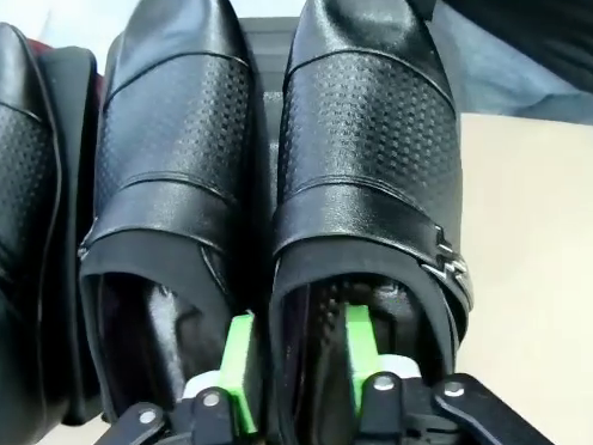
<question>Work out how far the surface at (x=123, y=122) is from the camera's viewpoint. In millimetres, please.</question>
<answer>roughly 191mm</answer>
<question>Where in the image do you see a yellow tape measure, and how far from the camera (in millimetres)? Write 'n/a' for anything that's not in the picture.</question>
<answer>n/a</answer>
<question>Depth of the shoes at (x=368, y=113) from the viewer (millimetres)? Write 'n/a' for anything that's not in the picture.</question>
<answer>roughly 154mm</answer>
